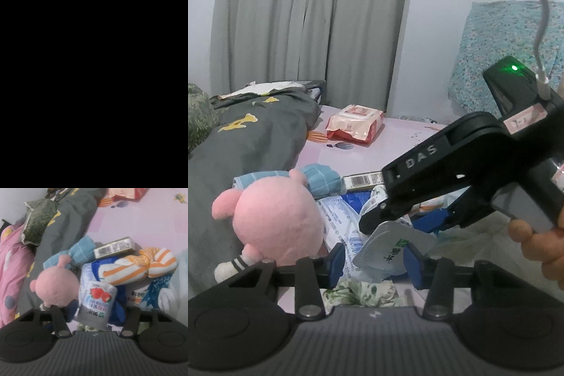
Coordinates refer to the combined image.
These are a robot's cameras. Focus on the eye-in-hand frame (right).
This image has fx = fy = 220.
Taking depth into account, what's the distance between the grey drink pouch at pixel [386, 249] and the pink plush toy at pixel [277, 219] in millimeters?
approx 98 millimetres

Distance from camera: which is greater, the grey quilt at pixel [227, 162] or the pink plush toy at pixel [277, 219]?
My answer is the grey quilt.

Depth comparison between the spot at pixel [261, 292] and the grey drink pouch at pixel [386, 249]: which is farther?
Probably the grey drink pouch at pixel [386, 249].

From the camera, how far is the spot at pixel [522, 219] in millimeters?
Its depth is about 124 millimetres.

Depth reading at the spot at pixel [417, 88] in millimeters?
The depth is 2057 millimetres.

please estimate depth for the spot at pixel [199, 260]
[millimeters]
About 147 millimetres from the camera.

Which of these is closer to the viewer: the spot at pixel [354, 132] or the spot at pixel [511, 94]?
The spot at pixel [511, 94], I think.

